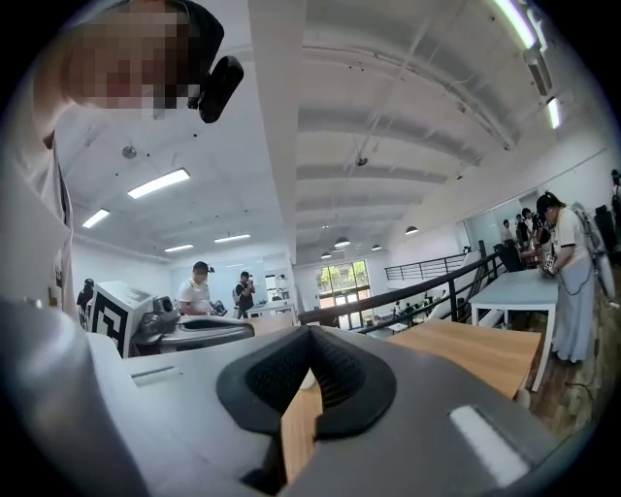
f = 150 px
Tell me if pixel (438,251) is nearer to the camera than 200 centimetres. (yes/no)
No
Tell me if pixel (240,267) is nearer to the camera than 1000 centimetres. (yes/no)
Yes
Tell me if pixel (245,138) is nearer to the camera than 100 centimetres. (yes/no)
No
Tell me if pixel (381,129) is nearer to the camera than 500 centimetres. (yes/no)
Yes
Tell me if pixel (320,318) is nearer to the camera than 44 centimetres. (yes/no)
No
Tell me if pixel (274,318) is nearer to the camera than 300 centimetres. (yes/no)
Yes
